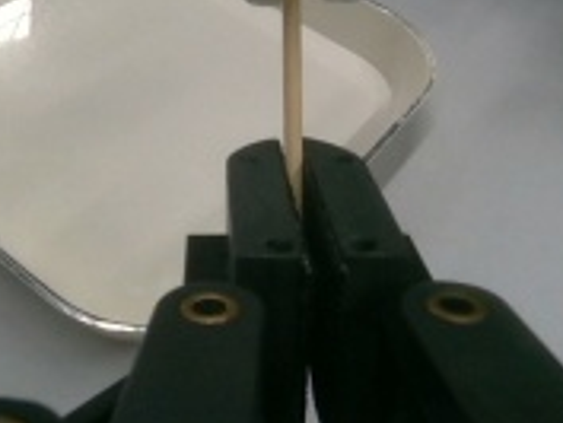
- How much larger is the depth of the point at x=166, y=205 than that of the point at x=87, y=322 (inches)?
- 1.7in.
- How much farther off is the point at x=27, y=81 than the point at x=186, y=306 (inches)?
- 5.1in.
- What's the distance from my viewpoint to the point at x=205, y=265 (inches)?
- 3.5in.
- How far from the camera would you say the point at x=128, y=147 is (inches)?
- 7.6in.
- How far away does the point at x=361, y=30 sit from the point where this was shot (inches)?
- 9.3in.
